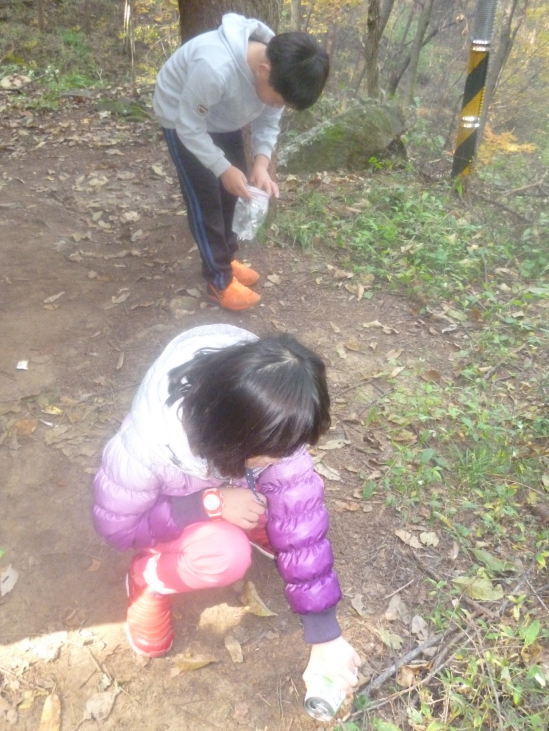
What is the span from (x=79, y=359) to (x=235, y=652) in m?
1.91

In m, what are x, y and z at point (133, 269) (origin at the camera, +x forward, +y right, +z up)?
(4.24, -1.02, 0.69)

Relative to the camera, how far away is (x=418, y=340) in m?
3.65

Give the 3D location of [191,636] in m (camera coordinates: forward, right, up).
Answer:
(2.19, -0.31, -1.00)

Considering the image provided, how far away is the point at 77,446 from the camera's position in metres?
2.85

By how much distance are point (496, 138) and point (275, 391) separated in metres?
13.6

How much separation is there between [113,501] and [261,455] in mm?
636

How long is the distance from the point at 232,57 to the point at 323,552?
91.1 inches

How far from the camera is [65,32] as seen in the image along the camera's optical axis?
50.9ft

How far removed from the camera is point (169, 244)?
177 inches

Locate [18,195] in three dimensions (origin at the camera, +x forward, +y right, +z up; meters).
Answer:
(5.15, -2.26, 1.50)

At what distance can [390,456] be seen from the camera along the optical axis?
2.83 metres

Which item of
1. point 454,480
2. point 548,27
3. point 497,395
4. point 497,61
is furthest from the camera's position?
point 548,27

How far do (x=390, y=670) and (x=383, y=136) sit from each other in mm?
5161

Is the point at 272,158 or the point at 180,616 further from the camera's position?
the point at 272,158

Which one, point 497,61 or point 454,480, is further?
point 497,61

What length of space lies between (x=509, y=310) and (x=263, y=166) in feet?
6.15

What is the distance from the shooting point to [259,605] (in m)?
2.27

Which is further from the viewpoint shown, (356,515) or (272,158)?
(272,158)

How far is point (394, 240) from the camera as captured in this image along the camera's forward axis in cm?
447

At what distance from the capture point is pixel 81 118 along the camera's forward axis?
6970 millimetres

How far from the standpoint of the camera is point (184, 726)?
193 centimetres

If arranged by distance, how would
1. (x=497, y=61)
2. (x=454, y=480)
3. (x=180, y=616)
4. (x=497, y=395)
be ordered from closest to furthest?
(x=180, y=616)
(x=454, y=480)
(x=497, y=395)
(x=497, y=61)
